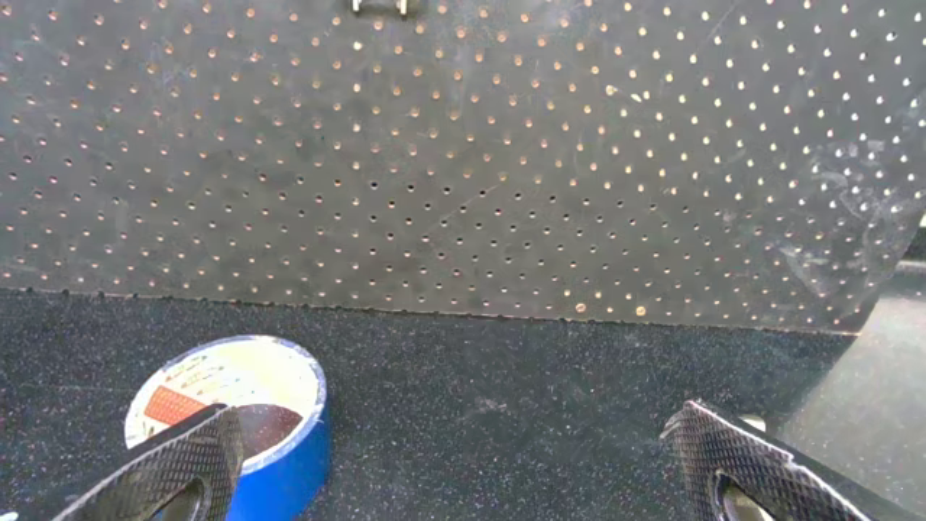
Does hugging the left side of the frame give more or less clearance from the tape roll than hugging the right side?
less

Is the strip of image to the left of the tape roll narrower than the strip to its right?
yes

